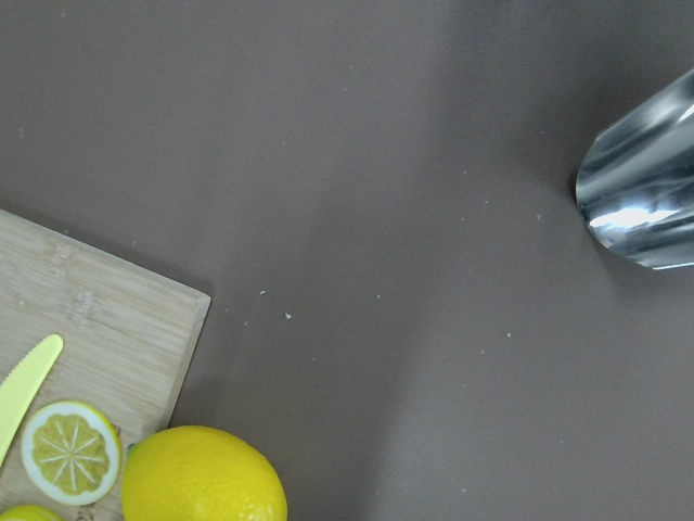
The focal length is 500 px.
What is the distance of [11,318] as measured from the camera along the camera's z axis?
0.940ft

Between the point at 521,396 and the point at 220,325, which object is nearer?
the point at 521,396

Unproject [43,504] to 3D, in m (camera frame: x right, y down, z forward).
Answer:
(-0.175, 0.141, 0.287)

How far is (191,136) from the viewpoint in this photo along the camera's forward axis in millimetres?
286

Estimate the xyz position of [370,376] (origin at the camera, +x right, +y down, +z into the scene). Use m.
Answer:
(0.012, 0.065, 0.277)

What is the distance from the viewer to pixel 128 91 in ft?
0.95

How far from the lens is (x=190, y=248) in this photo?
28.8cm

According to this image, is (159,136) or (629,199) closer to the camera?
(629,199)

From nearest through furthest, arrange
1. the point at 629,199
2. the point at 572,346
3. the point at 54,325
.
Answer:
the point at 629,199 < the point at 572,346 < the point at 54,325

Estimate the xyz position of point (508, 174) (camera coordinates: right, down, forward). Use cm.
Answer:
(8.4, -4.4, 26.3)

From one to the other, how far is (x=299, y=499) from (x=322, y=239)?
148 millimetres

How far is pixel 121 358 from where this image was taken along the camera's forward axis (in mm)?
279

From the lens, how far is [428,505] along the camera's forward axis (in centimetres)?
27.5

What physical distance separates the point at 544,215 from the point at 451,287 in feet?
0.20

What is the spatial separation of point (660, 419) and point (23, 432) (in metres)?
0.35

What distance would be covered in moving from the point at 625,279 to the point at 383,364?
0.436ft

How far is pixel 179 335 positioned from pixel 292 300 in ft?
0.21

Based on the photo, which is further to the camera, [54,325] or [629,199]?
[54,325]

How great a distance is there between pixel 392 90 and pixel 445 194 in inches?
2.47

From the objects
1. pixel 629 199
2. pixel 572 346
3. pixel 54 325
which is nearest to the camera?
pixel 629 199

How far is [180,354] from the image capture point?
10.83 inches

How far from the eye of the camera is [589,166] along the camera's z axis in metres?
0.25

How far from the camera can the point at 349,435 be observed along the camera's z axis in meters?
0.28
